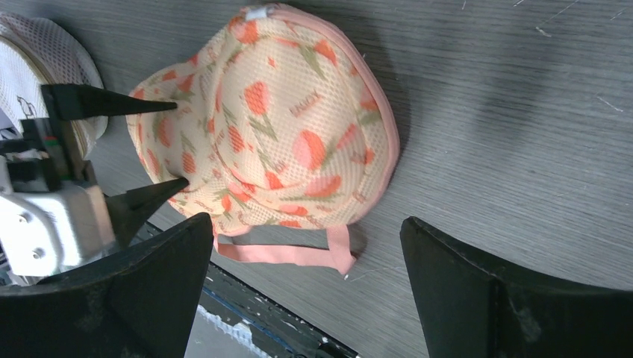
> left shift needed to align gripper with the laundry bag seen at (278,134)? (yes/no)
yes
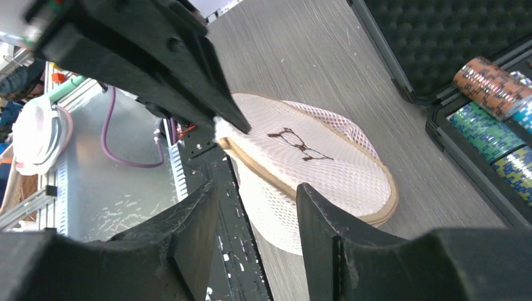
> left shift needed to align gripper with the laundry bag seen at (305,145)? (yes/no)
no
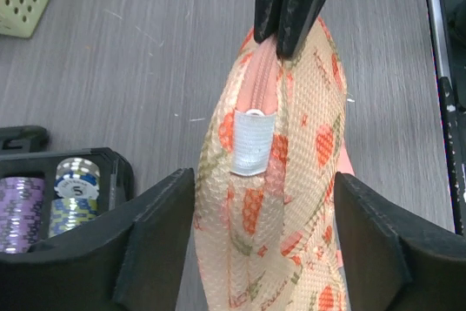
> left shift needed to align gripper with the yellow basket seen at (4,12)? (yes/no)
yes
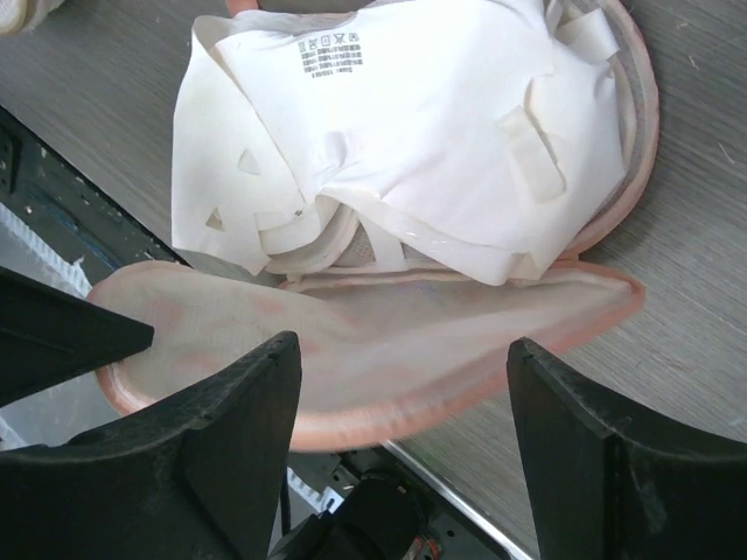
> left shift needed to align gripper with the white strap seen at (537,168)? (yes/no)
no
